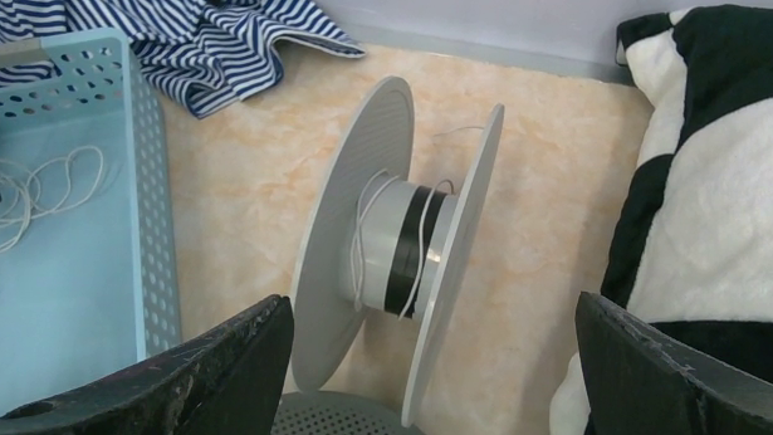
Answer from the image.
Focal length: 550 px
> Determine the axial distance between the fingertips and the spool at x=372, y=157.
15 centimetres.
> Which direction and how far sideways to align the fingertips with the blue basket at x=73, y=313?
Left by 29 centimetres.
> Give me the side offset to the spool at x=372, y=157, measured from the fingertips.
Left by 4 centimetres.
